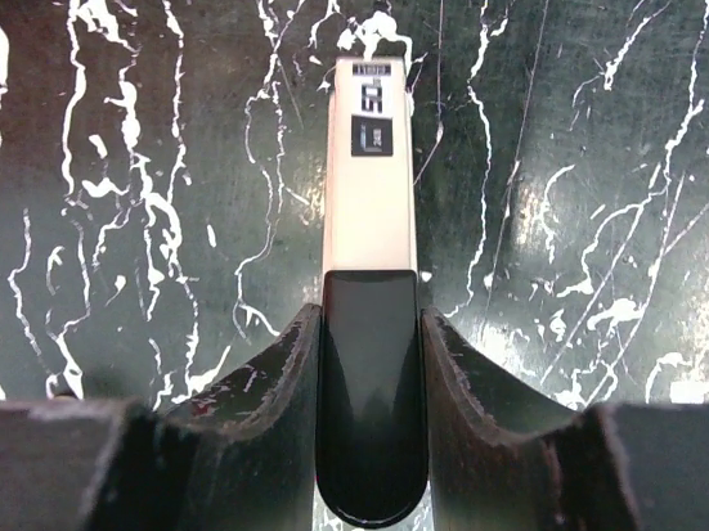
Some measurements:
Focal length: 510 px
Q1. Depth order question: does the spot at <497, 307> come after the spot at <102, 311> going away from the camera?
(a) Yes
(b) No
A1. b

Q2. Could you figure out which of the spot at <5, 166> and the spot at <669, 350> is farther away?
(a) the spot at <669, 350>
(b) the spot at <5, 166>
A2. b

Q3. how far away is the spot at <546, 363> from the camera in this shot
(a) 21.8 cm
(b) 40.0 cm
(c) 11.8 cm
(d) 6.4 cm
A3. a

Q4. Depth estimate for the spot at <214, 58>, please.
(a) 21.8 cm
(b) 79.7 cm
(c) 41.7 cm
(d) 11.4 cm
A4. a

Q5. Tell me how far into the scene the spot at <400, 36> sits, measured from the camera.
(a) 123.6 cm
(b) 36.3 cm
(c) 19.7 cm
(d) 67.0 cm
A5. c

